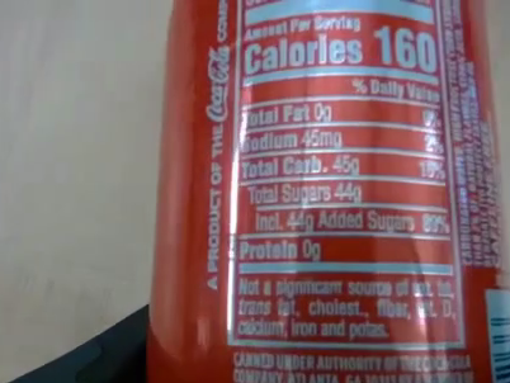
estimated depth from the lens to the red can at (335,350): 0.055 meters
